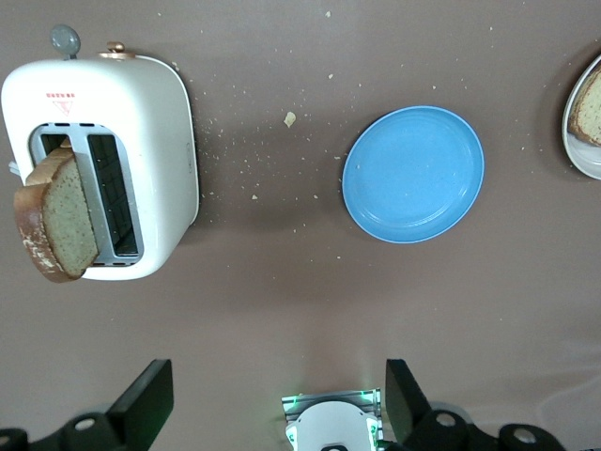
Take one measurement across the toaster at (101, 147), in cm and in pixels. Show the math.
Actual size ≈ 21.8 cm
Opposite edges: (89, 59), (120, 279)
Size in the image = √((120 − 89)² + (279 − 59)²) = 222 px
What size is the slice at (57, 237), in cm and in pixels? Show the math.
Actual size ≈ 10.5 cm
Opposite edges: (39, 164), (68, 280)
Size in the image = √((68 − 39)² + (280 − 164)²) = 120 px
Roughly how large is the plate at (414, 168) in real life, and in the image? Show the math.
Actual size ≈ 19.8 cm
Opposite edges: (360, 227), (465, 122)
Size in the image = √((465 − 360)² + (227 − 122)²) = 148 px
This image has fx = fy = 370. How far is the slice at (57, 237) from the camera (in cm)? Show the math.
Depth = focal length × actual size / size in the image = 370 × 10.5 / 120 = 32.4 cm
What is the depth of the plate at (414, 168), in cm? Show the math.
Depth = focal length × actual size / size in the image = 370 × 19.8 / 148 = 49.5 cm
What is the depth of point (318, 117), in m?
0.484
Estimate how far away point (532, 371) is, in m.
0.702
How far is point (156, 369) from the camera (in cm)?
13.7
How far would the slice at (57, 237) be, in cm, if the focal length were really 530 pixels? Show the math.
Depth = focal length × actual size / size in the image = 530 × 10.5 / 120 = 46.4 cm
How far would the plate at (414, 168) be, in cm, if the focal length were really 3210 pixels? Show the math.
Depth = focal length × actual size / size in the image = 3210 × 19.8 / 148 = 429.4 cm
